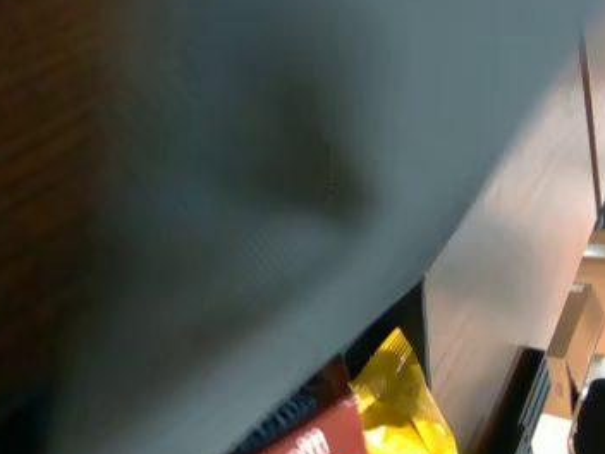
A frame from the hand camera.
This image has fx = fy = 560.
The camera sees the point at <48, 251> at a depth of 20.3 centimetres.
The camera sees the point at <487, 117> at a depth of 50.5 centimetres.
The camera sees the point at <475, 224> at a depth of 50.1 centimetres.
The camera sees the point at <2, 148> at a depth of 18.8 centimetres.
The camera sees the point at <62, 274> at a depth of 20.8 centimetres.
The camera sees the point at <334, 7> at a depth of 32.0 centimetres.
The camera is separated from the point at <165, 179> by 24.0 centimetres.
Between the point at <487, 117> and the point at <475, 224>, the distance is 9.9 centimetres.
